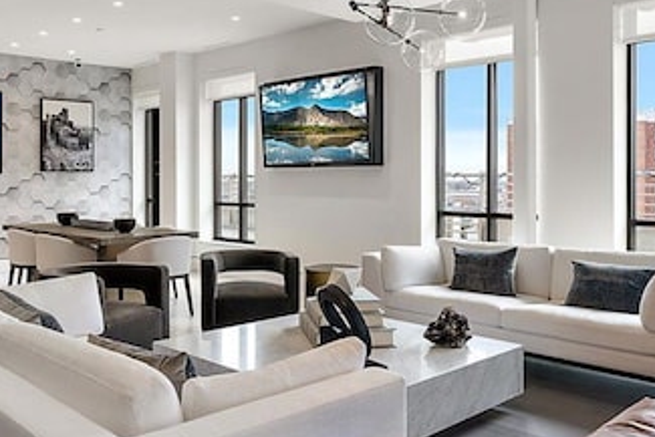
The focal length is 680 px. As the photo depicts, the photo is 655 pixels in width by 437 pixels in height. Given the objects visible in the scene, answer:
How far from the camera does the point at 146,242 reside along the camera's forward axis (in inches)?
231

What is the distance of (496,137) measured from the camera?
6598 millimetres

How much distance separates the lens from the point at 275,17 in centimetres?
722

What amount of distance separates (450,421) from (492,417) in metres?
0.59

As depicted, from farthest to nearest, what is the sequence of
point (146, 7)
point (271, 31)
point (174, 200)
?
point (174, 200)
point (271, 31)
point (146, 7)

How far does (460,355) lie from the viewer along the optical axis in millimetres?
3768

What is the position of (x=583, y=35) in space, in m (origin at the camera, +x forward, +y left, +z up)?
(5.65, -2.02, 1.48)

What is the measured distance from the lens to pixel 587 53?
5636 mm

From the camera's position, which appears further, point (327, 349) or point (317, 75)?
point (317, 75)

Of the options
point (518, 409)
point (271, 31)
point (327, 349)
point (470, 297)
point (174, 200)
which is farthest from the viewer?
point (174, 200)

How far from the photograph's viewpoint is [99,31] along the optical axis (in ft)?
25.1

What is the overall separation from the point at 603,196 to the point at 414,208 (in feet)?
5.96

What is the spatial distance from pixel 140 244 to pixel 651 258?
12.8 ft

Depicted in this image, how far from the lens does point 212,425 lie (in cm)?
173

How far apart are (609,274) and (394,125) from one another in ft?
9.41

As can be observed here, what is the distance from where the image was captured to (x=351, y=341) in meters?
2.34

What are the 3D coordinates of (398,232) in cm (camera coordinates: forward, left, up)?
(709, -69, -13)

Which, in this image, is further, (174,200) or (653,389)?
(174,200)

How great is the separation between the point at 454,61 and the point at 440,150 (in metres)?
0.89

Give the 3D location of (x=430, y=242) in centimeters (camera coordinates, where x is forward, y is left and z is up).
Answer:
(691, -98, -22)

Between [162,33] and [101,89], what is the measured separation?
2664 mm

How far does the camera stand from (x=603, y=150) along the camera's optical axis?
562cm

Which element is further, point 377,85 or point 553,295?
point 377,85
